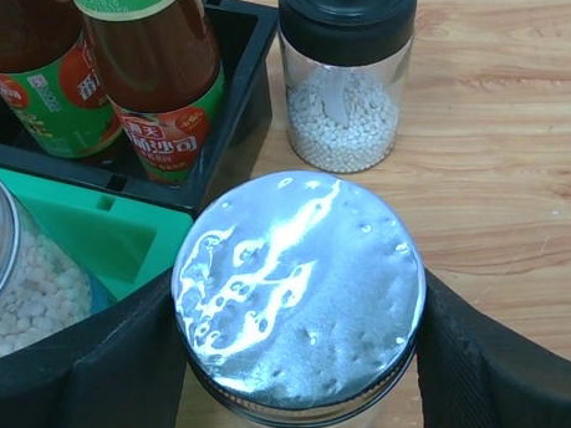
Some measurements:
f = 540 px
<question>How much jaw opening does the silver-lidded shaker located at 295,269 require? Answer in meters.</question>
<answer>About 0.057 m.</answer>
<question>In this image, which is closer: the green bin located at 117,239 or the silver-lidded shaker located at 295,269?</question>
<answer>the silver-lidded shaker</answer>
